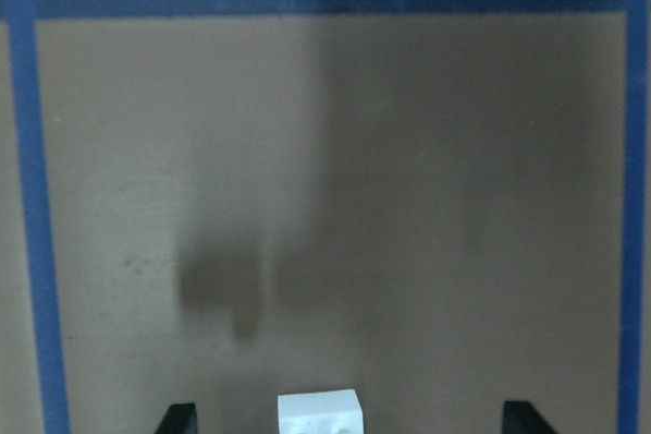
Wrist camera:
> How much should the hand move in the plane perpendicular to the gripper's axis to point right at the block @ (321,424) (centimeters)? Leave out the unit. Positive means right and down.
-0.9, 2.3
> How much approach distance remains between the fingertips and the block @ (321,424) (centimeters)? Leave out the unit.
3.4
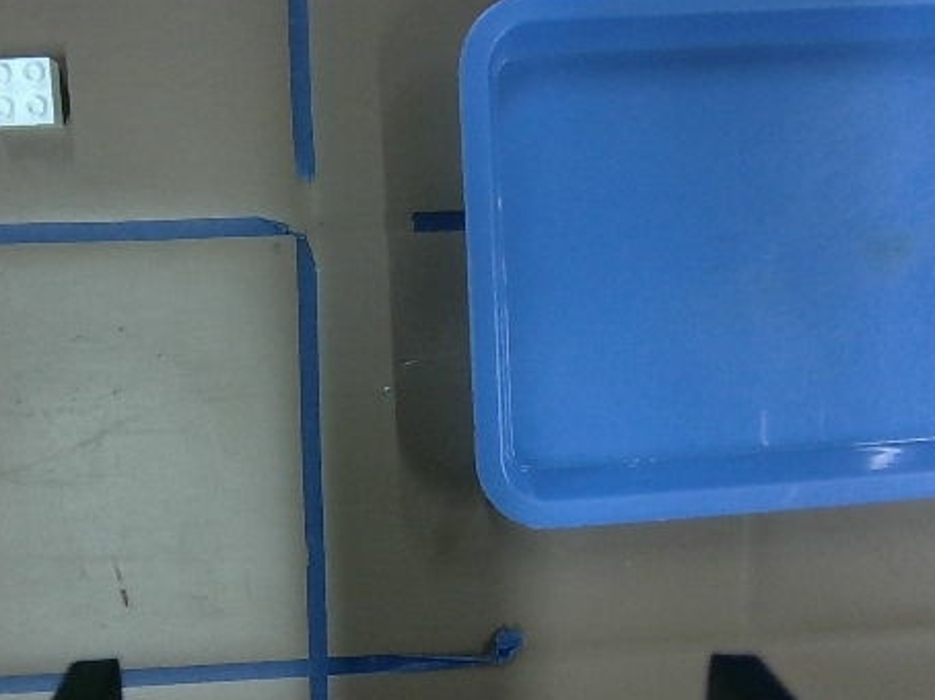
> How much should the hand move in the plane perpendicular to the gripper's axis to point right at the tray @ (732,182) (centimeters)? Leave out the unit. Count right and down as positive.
18.9, -9.3
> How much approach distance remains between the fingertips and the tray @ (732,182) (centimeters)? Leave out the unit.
35.9
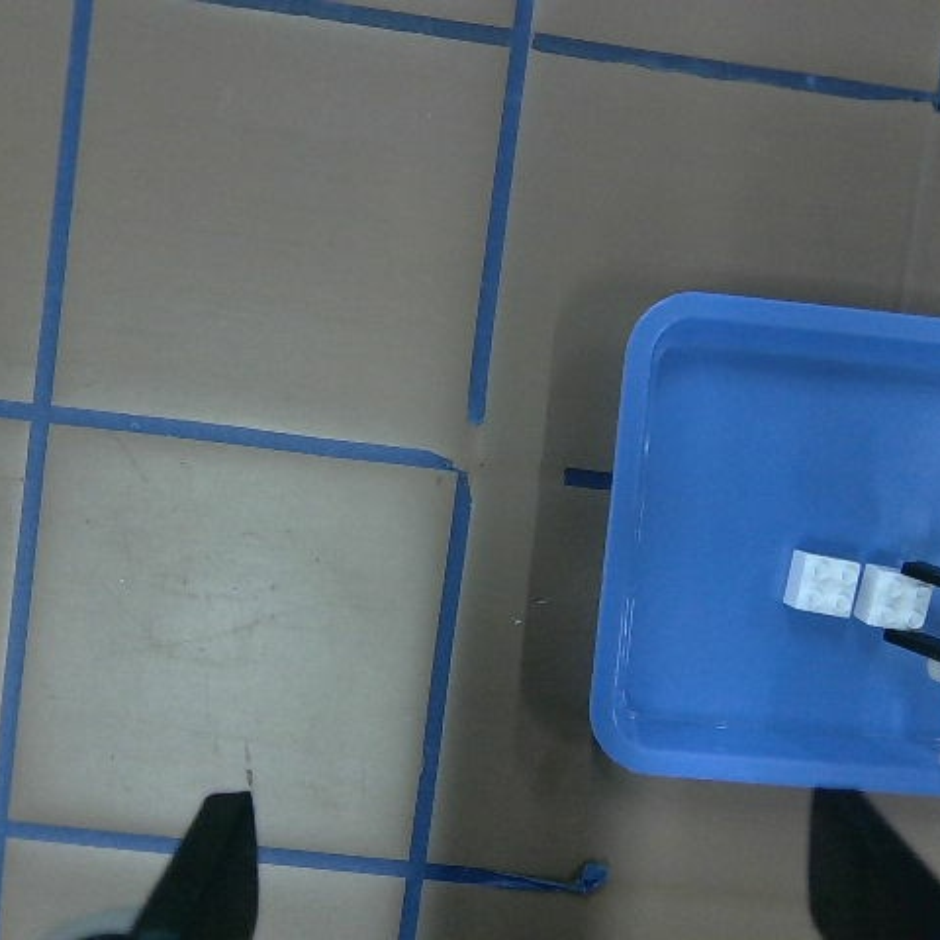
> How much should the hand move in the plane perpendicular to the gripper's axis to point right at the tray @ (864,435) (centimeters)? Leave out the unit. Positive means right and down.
21.6, -3.8
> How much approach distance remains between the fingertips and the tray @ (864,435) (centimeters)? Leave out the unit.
37.7
